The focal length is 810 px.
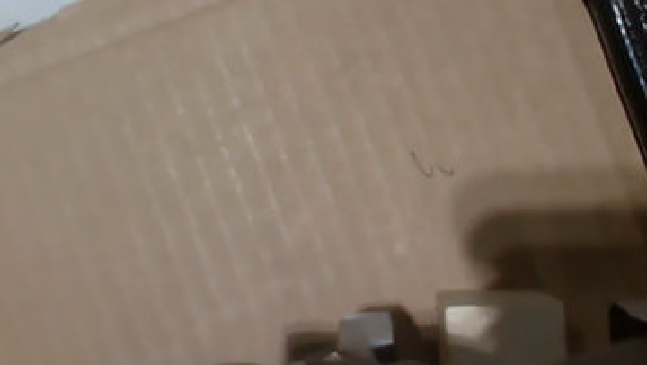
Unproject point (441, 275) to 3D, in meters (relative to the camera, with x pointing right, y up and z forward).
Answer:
(0.034, -0.027, 0.233)

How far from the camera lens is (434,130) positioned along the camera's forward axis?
233 mm

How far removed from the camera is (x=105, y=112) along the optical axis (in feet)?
0.779

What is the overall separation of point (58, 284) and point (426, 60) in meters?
0.123

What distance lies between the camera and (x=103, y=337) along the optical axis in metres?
0.237

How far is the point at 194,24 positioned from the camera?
23.6 centimetres

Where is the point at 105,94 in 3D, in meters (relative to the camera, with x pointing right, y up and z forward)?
(-0.063, 0.026, 0.237)

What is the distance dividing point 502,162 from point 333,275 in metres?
0.058

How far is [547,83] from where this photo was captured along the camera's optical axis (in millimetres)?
231

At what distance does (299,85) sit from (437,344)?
84mm

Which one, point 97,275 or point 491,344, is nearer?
point 491,344

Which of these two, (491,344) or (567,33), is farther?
(567,33)

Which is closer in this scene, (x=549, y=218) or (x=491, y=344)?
(x=491, y=344)

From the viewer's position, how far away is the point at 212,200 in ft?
0.774

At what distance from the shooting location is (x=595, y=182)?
231 millimetres

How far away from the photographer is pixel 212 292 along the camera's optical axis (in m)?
0.236

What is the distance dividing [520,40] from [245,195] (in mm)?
91

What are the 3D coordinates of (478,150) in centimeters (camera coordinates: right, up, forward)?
(4.5, 0.9, 23.2)

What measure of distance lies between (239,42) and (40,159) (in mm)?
66

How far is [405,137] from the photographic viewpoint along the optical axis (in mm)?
233

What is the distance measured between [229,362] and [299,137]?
6.7 centimetres
